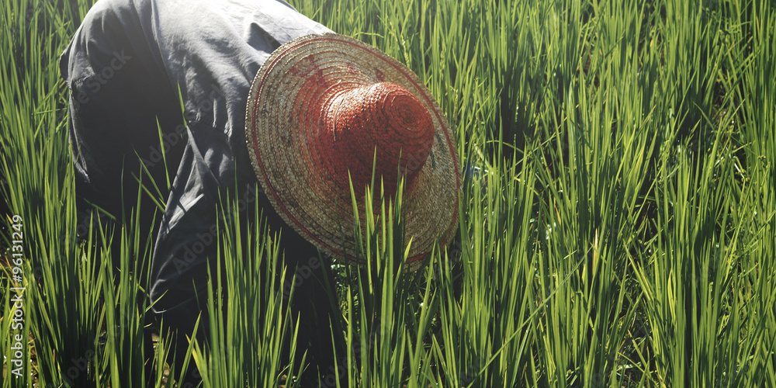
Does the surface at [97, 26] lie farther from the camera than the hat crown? yes
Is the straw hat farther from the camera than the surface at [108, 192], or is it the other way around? surface at [108, 192]
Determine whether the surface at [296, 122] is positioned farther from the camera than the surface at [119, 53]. no
